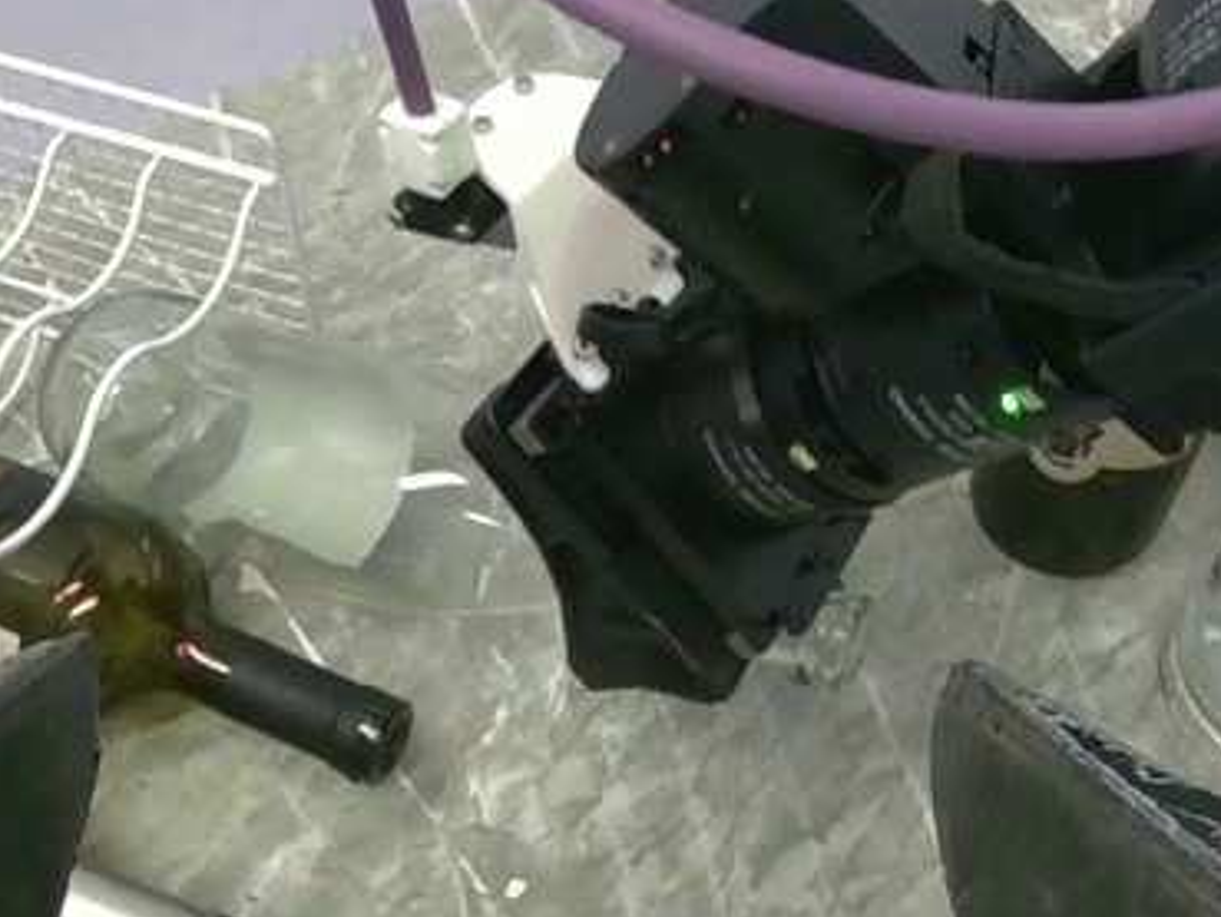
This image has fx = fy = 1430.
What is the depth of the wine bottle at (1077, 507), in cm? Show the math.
Physical size ≈ 7.6 cm
Opposite edges: (988, 537), (1189, 470)
Size in pixels = √((1189 - 988)² + (537 - 470)²) = 212 px
Depth = focal length · physical size / size in pixels = 1430 · 7.6 / 212 = 51.3 cm
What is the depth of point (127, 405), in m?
0.506
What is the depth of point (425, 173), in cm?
34.1
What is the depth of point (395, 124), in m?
0.338
